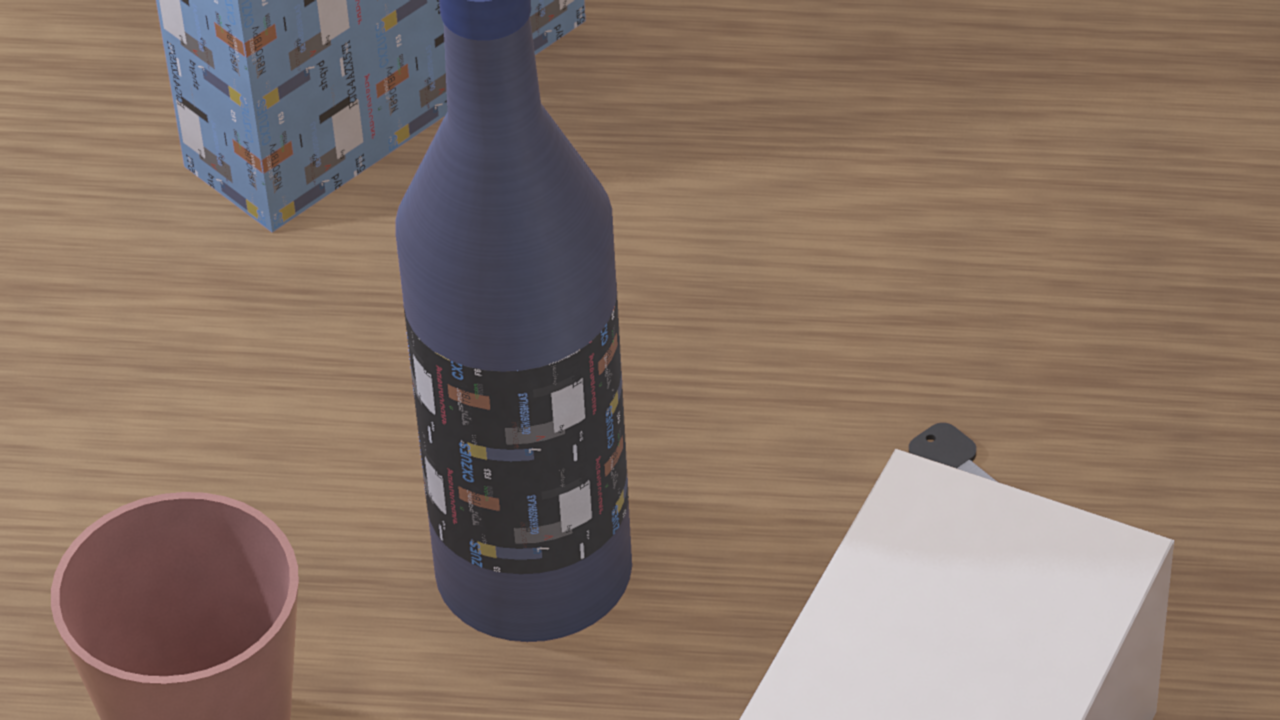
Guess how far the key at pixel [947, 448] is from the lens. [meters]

Around 1.49 meters.

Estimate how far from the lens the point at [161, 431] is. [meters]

Around 1.52 meters.

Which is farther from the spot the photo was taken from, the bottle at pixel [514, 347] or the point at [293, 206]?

The point at [293, 206].

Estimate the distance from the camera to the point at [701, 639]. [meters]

Around 1.44 meters.

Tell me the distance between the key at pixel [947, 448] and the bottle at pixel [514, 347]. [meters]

Around 0.24 meters.

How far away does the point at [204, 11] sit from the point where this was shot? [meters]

Around 1.52 meters.

